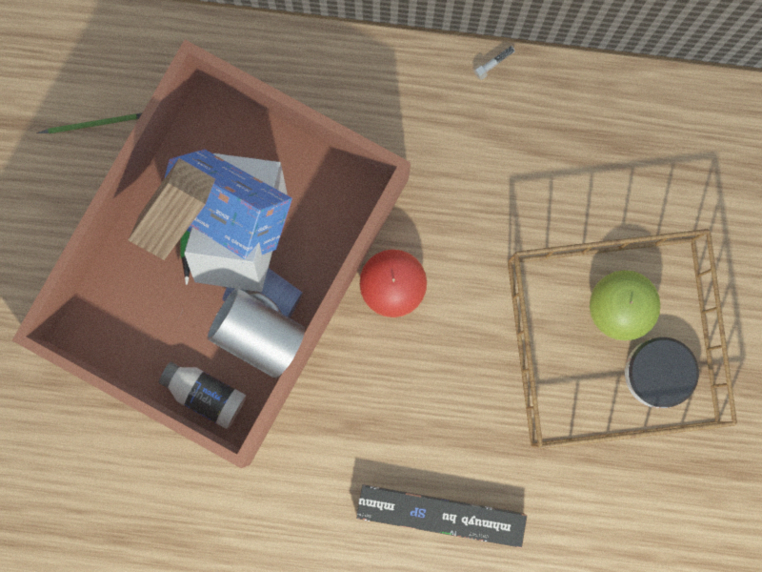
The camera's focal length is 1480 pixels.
The vector from the spot at pixel (457,247) to the box located at (237,207) has a length of 0.30 m.
In this image, the depth of the pen located at (91,124) is roughly 1.83 m.
In this image, the depth of the spot at pixel (433,58) is roughly 1.84 m.
Depth-wise, of the mug located at (256,331) and the spot at pixel (517,7), the nearer is the mug located at (256,331).
Relative to the camera, the box located at (237,207) sits at a depth of 1.66 m.
The spot at pixel (425,72) is at a depth of 1.84 m.
The distance from the mug located at (256,331) to the pen located at (91,124) is 0.37 m.
The camera is separated from the spot at pixel (183,410) by 1.80 m.
